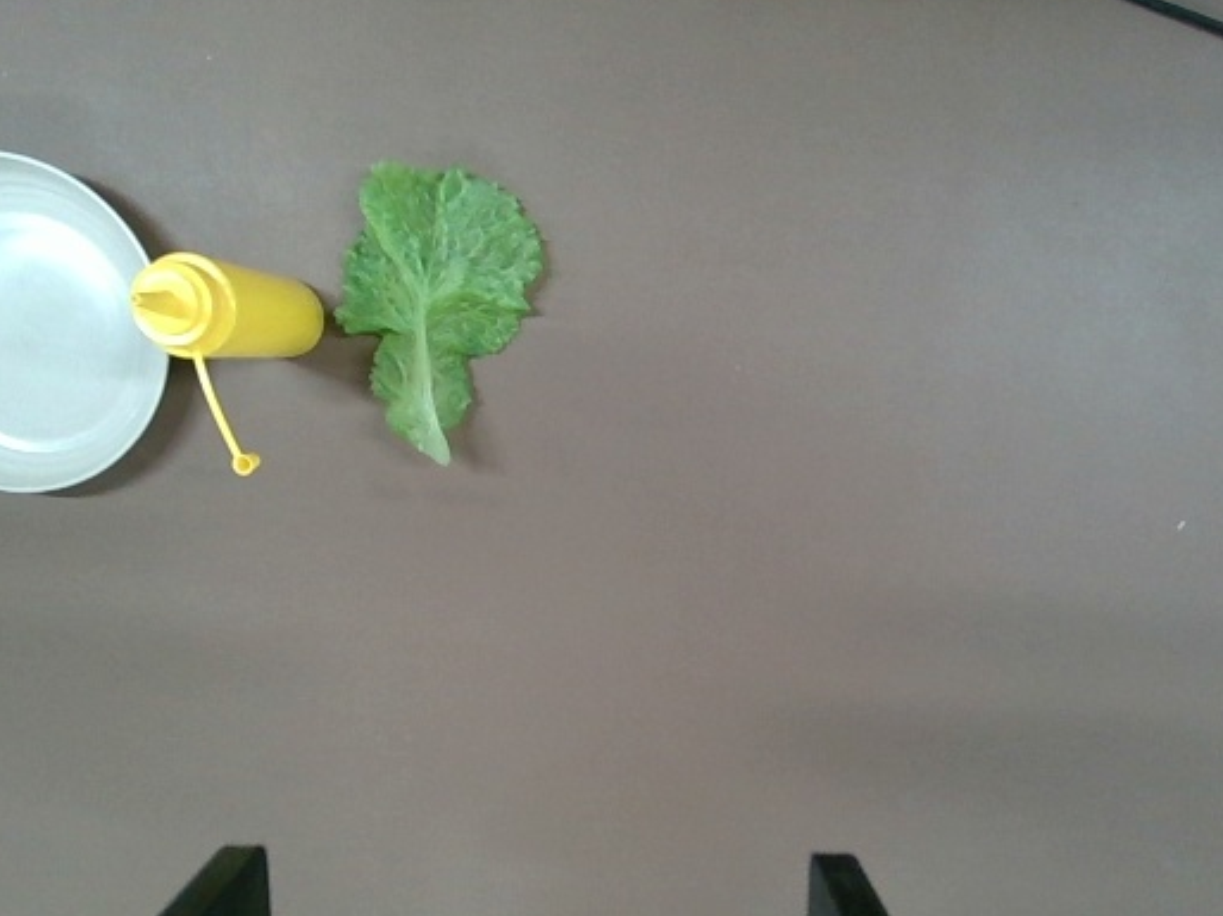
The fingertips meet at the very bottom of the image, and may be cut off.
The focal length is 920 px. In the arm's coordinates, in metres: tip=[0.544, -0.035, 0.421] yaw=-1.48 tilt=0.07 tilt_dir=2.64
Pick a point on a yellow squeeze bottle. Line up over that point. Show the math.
Yellow squeeze bottle: pixel (203, 308)
Where the gripper would land: (609, 519)
Offset right in the image ≈ -0.179 m
Offset up in the image ≈ 0.122 m
Image right, in the arm's axes = (cos(yaw), sin(yaw)) = (cos(-1.48), sin(-1.48)) = (0.091, -0.996)
Image up, in the arm's axes = (-sin(yaw), cos(yaw)) = (0.996, 0.091)
Move = offset right * image right + offset up * image up = -0.179 * (0.091, -0.996) + 0.122 * (0.996, 0.091) = (0.105, 0.189) m
Target = tip + move = (0.544, -0.035) + (0.105, 0.189) = (0.649, 0.154) m
Distance to move = sqrt(0.105^2 + 0.189^2) = 0.216 m
Already lined up (within 0.02 m)? 0.216 >= 0.02, so no
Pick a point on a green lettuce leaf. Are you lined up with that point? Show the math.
Green lettuce leaf: pixel (446, 260)
Where the gripper would land: (609, 519)
Offset right in the image ≈ -0.093 m
Offset up in the image ≈ 0.157 m
Image right, in the arm's axes = (cos(yaw), sin(yaw)) = (cos(-1.48), sin(-1.48)) = (0.091, -0.996)
Image up, in the arm's axes = (-sin(yaw), cos(yaw)) = (0.996, 0.091)
Move = offset right * image right + offset up * image up = -0.093 * (0.091, -0.996) + 0.157 * (0.996, 0.091) = (0.148, 0.107) m
Target = tip + move = (0.544, -0.035) + (0.148, 0.107) = (0.692, 0.072) m
Distance to move = sqrt(0.148^2 + 0.107^2) = 0.183 m
Lined up (within 0.02 m)? 0.183 >= 0.02, so no
